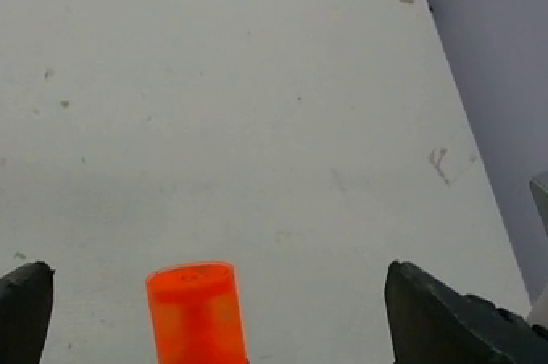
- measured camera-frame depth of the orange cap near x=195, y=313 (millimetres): 177
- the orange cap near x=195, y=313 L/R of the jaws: left
